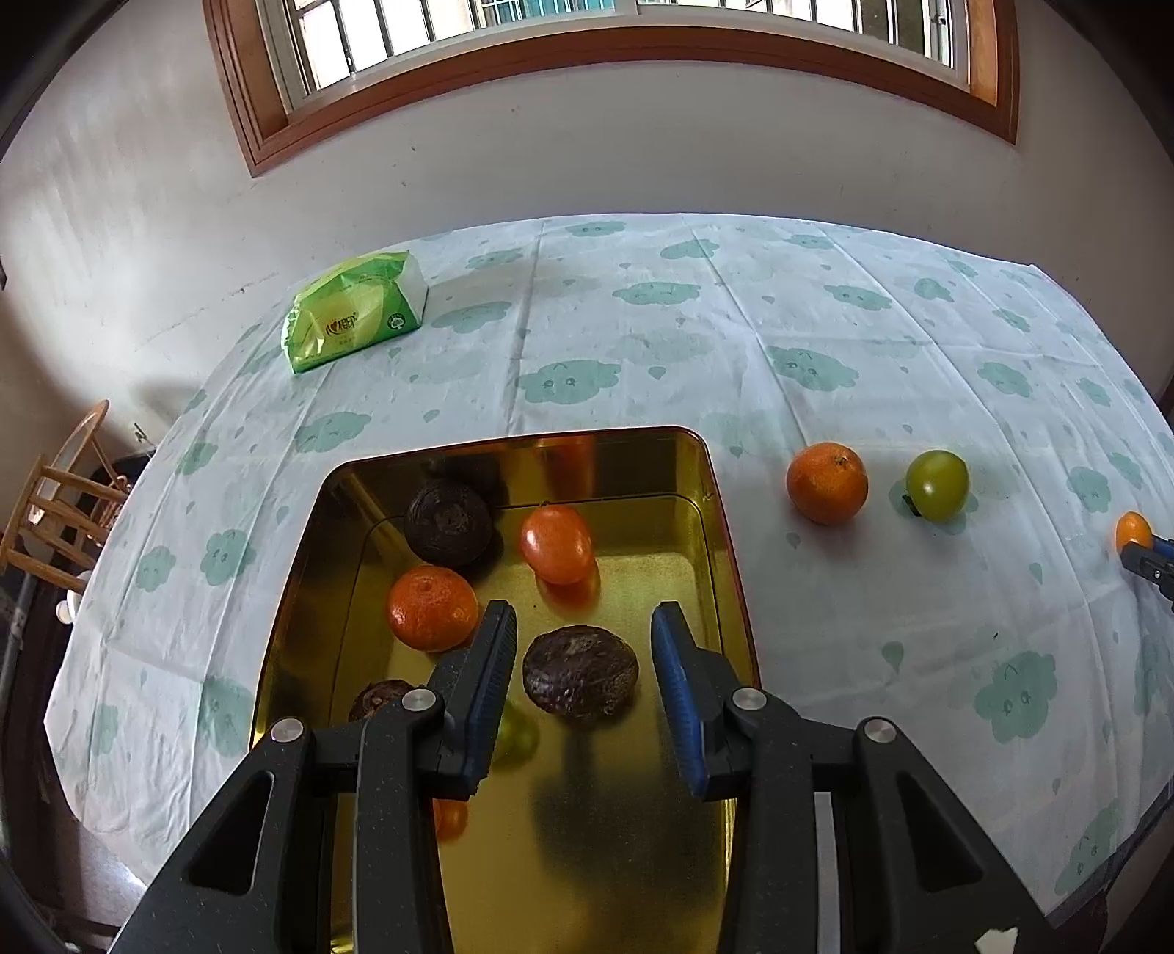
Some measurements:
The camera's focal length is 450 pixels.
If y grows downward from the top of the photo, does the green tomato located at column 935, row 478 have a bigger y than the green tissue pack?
Yes.
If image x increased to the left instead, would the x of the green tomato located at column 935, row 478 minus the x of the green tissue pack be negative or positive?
Negative.
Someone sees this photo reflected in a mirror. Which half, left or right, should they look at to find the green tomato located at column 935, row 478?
Left.
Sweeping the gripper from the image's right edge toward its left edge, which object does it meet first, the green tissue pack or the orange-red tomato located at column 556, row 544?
The orange-red tomato.
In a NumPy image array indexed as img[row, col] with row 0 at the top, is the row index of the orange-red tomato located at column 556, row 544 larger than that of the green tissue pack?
Yes.
